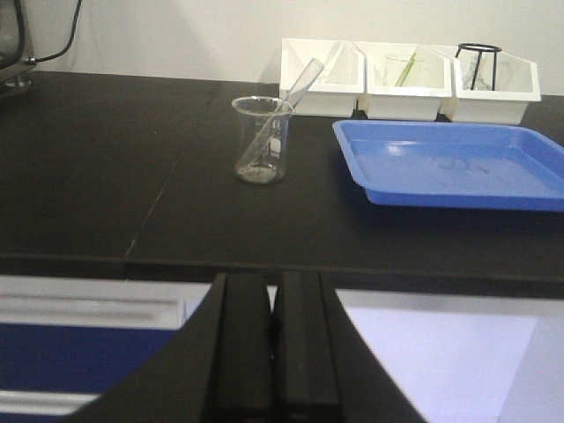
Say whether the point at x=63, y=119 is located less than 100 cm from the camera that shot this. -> Yes
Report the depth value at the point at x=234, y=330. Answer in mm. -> 94
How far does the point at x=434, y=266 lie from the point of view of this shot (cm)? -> 41.3
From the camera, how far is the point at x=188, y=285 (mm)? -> 418
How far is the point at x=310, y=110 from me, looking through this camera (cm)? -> 81.9
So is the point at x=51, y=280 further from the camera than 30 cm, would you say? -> Yes
